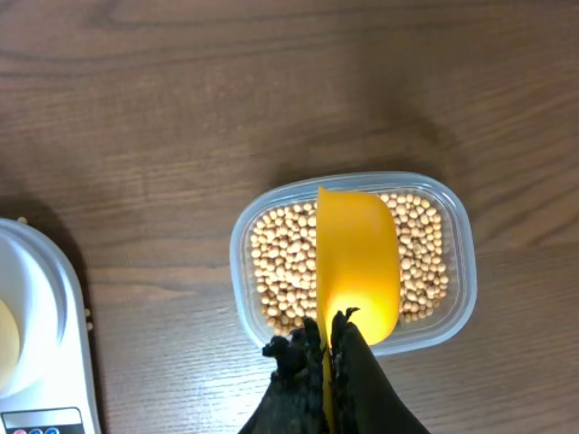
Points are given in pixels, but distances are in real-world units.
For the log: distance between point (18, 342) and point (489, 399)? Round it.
38 centimetres

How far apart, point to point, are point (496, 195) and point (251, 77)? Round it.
23 centimetres

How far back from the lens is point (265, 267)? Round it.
28 centimetres

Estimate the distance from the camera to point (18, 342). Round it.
31 centimetres

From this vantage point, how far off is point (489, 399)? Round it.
32 centimetres

